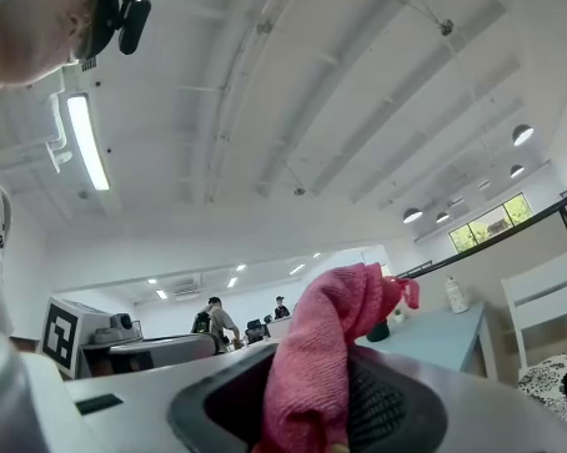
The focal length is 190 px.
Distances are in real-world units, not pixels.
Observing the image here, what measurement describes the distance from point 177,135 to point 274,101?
1.388m

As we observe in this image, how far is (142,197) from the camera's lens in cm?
305.3

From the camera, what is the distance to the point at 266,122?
8.960 feet

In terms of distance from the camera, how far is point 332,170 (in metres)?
4.101

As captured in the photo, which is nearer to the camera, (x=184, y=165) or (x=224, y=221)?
(x=184, y=165)

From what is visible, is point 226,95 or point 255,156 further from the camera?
point 255,156

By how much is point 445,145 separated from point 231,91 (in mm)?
4908

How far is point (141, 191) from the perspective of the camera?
2935mm

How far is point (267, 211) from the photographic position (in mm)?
3998

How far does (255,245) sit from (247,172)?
4.442ft

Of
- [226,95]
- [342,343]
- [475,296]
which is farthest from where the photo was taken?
[226,95]

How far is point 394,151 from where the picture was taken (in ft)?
12.954

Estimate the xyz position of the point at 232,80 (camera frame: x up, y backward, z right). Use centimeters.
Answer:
(152.7, -175.3, -56.0)

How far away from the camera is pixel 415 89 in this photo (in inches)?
94.41

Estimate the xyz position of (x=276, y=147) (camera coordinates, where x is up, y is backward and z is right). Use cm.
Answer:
(136.0, -320.3, -13.7)

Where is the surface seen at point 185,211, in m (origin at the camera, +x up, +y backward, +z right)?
(0.297, -3.344, -1.791)

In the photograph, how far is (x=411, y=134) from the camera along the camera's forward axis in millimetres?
3482

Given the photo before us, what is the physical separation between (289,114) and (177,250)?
276.3 cm

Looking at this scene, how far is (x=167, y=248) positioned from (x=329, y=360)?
3.469 metres

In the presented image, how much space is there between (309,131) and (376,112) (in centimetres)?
138.0

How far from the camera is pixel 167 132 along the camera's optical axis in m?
2.329

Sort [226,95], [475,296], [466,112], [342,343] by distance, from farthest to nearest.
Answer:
[466,112] → [226,95] → [475,296] → [342,343]

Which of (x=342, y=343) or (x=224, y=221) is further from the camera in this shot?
(x=224, y=221)
